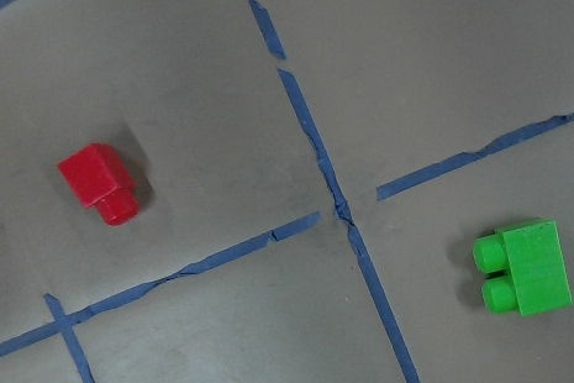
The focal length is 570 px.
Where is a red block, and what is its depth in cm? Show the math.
Pixel: (99, 179)
Edge pixels: (80, 149), (125, 220)
Size in pixels = √((125 − 80)² + (220 − 149)²) = 84 px
True size ≈ 5.8 cm
Depth = focal length × true size ÷ size in pixels = 570 × 5.8 ÷ 84 = 39.4 cm
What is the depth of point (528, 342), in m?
0.448
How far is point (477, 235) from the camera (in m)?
0.438
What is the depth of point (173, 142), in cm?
43.5
